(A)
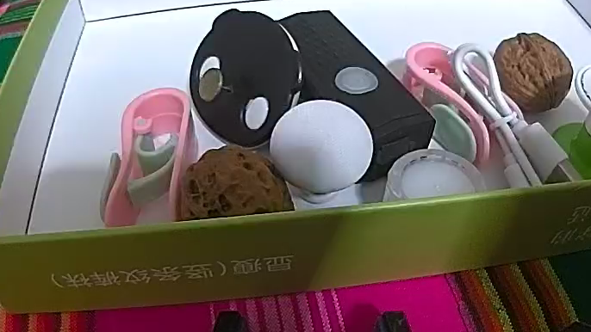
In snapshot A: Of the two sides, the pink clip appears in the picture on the left.
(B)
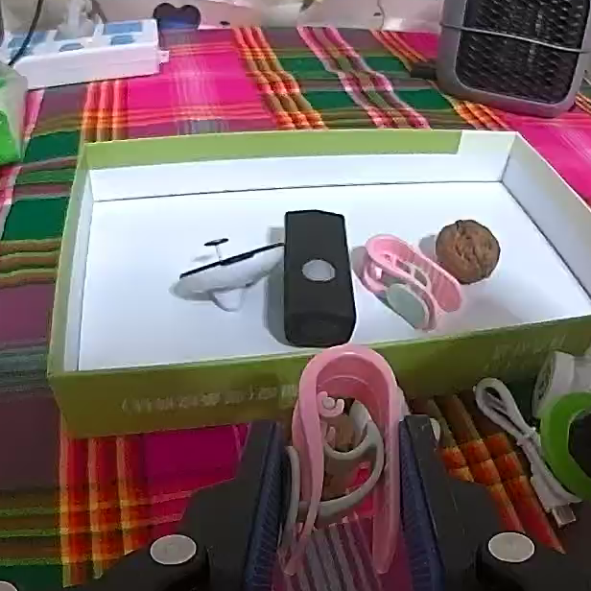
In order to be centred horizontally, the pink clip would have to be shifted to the left.
